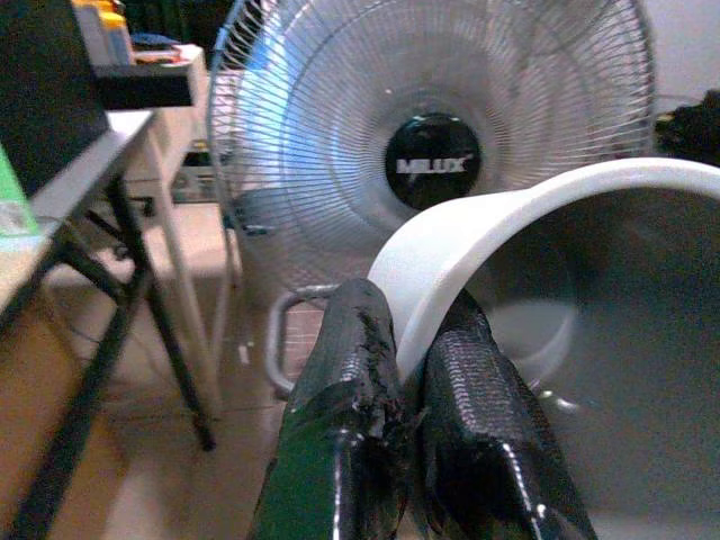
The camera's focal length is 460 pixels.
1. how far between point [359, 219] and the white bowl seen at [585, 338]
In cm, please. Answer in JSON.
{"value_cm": 33.3}
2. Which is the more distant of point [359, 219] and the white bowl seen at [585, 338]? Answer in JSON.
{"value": "point [359, 219]"}
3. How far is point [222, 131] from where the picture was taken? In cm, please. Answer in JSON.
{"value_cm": 45.7}
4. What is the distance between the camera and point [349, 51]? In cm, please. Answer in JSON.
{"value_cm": 39.4}
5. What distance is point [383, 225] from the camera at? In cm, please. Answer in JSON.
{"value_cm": 45.7}
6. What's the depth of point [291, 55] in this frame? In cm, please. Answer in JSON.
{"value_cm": 40.3}
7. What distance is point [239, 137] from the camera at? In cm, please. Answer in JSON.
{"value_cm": 45.0}
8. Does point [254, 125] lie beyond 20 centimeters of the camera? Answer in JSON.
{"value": true}
